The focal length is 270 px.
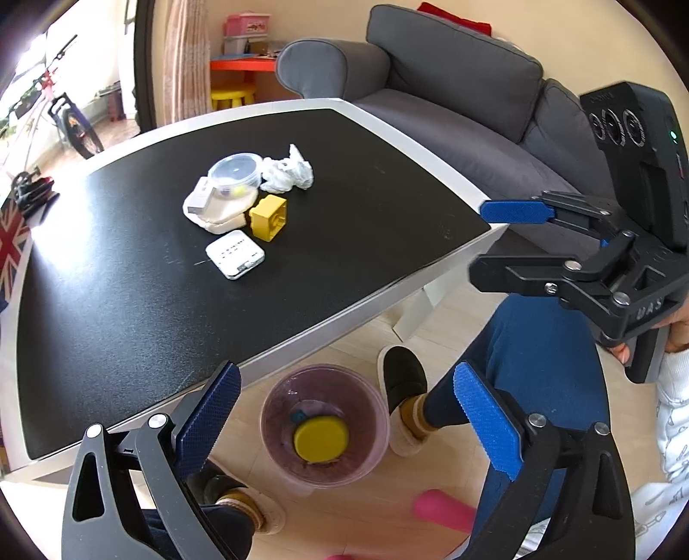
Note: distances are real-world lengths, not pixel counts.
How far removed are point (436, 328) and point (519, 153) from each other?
0.752m

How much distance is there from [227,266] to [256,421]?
1.527 feet

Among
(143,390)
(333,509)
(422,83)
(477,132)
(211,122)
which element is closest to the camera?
(143,390)

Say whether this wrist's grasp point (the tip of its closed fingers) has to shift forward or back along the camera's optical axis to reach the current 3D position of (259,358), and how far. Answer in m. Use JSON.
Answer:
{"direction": "forward", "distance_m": 0.051}

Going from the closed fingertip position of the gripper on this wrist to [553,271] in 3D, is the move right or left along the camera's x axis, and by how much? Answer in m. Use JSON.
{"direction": "right", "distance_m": 0.086}

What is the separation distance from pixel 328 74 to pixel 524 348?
74.2 centimetres

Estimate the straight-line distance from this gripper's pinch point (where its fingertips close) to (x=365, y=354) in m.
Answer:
0.566

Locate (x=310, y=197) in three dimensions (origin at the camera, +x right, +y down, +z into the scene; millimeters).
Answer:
(-43, -110, 290)

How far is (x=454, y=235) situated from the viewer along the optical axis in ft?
1.000

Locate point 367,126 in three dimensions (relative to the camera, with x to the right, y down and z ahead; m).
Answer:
(0.041, -0.341, 0.465)

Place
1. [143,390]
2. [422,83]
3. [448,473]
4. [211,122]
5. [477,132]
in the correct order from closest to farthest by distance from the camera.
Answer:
[143,390] → [211,122] → [448,473] → [477,132] → [422,83]

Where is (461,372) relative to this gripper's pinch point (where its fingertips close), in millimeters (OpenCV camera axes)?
(50, 0, -26)

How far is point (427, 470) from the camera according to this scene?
52.5cm

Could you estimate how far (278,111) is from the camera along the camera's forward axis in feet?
1.458

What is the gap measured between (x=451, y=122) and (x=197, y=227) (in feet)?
2.813

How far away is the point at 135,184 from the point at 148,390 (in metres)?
0.295

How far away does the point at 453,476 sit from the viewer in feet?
1.698

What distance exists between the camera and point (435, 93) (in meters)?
0.834

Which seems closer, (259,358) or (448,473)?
(259,358)

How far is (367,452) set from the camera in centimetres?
41.1

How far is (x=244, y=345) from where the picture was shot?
7.18 inches

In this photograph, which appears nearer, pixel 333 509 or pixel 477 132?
pixel 333 509

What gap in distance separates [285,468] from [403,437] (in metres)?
0.290

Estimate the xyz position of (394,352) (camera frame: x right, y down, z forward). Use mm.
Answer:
(120, 154, 661)

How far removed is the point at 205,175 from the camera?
0.938 feet

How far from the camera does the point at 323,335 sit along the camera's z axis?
21.5 centimetres

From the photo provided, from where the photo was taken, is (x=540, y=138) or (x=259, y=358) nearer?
(x=259, y=358)
